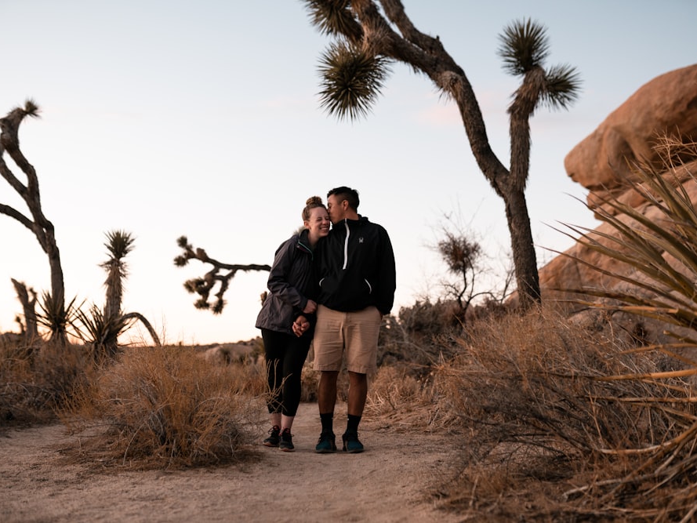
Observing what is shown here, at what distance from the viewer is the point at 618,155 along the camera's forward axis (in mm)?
16269

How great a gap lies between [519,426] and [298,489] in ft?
4.77

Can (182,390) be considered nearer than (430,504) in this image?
No

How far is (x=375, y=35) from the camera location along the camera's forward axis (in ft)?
42.0

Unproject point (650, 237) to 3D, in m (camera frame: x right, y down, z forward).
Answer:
(1.65, -0.13, 3.71)

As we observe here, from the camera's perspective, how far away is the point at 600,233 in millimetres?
3441

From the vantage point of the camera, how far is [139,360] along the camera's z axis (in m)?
5.44

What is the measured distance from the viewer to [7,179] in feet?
51.4

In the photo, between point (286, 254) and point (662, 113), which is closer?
point (286, 254)

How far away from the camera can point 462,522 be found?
326 centimetres

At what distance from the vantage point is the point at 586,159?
690 inches

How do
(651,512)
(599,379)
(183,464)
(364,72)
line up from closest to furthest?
(651,512) → (599,379) → (183,464) → (364,72)

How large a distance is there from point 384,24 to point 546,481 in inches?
439

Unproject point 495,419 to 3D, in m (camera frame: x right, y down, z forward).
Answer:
(0.99, 1.07, 4.60)

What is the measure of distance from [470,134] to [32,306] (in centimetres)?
844

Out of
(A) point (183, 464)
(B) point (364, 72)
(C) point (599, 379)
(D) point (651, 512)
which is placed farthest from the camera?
(B) point (364, 72)

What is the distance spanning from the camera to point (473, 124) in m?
12.5

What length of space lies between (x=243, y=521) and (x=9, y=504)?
1436 mm

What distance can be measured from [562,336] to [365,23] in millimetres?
9259

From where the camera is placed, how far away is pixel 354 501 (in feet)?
13.1

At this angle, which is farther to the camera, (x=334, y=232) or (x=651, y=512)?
(x=334, y=232)

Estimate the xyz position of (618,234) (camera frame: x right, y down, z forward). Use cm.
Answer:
(506, -50, 1271)

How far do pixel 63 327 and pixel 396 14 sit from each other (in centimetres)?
844
